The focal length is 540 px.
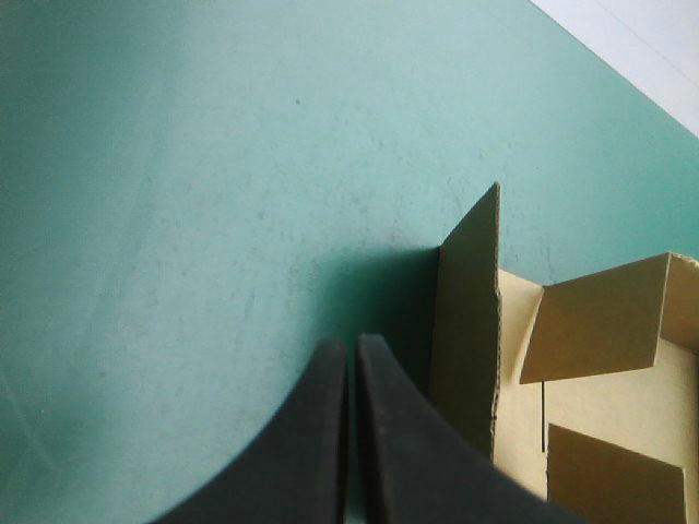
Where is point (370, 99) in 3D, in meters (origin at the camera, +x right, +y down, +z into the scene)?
(0.019, -0.098, 0.392)

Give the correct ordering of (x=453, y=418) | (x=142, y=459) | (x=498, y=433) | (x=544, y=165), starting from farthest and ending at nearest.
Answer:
(x=544, y=165) > (x=498, y=433) > (x=453, y=418) > (x=142, y=459)

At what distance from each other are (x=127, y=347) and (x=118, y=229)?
2.28 inches

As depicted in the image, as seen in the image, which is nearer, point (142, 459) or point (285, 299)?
point (142, 459)

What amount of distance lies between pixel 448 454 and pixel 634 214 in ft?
1.825

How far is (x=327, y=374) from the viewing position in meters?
0.097

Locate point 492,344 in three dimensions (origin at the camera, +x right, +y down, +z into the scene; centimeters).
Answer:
(7.2, 5.4, 26.7)

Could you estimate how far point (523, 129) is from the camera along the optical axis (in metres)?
0.489

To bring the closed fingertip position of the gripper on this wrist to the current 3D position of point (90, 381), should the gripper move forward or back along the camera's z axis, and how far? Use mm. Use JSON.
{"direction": "forward", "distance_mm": 122}

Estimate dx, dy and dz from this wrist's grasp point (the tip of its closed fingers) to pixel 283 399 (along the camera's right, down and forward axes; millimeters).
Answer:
(-34, 56, 169)

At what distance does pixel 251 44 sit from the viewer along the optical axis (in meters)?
0.346

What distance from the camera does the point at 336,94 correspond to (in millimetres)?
375

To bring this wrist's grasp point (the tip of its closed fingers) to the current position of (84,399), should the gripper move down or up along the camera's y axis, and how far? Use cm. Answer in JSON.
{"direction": "down", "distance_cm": 4.0}

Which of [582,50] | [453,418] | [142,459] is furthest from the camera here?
[582,50]

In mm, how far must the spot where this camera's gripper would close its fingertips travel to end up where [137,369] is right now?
169

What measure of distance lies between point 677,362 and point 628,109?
0.922 ft

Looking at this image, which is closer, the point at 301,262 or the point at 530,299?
the point at 301,262

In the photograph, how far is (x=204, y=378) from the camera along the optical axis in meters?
0.270

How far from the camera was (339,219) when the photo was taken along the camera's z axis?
0.345m

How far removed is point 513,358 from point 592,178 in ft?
0.757

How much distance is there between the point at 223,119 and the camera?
31.9 cm

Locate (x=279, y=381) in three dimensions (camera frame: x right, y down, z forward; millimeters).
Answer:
(-35, 79, 291)

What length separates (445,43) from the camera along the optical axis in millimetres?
461

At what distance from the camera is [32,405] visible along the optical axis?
22.8cm

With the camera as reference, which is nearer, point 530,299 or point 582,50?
point 530,299

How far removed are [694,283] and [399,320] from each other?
0.658ft

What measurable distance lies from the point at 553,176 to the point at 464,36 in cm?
14.8
